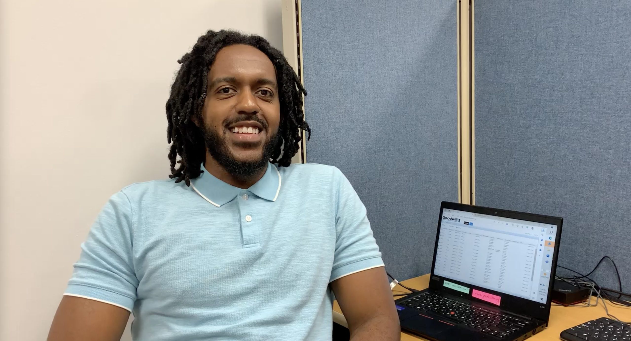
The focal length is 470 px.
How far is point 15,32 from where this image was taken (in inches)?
39.3

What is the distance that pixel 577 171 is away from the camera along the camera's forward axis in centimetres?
133

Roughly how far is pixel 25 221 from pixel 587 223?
1.43 m

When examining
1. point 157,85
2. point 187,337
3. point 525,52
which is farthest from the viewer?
point 525,52

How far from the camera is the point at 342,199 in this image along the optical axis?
1.08 metres

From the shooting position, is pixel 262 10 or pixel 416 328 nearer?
pixel 416 328

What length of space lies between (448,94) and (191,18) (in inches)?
33.5

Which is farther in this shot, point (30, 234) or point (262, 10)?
point (262, 10)

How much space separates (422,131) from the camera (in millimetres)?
1497

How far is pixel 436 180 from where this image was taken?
1548mm

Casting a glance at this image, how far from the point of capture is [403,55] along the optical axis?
1437 millimetres

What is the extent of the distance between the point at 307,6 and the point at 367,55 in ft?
0.77

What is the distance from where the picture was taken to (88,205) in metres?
1.10

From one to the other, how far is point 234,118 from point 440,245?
71cm

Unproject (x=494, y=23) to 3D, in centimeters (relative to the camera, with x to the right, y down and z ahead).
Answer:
(58, -48, 151)

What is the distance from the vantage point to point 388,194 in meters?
1.43

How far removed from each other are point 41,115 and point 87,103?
0.32ft

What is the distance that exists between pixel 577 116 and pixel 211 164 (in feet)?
3.36

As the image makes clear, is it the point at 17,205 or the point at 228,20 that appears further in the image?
the point at 228,20

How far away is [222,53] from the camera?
1.06 m

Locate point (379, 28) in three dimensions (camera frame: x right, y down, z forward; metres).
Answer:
(0.19, -0.42, 1.38)

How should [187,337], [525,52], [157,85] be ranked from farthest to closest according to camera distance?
[525,52]
[157,85]
[187,337]

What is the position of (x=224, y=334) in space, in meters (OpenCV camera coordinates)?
(-0.18, 0.32, 0.92)
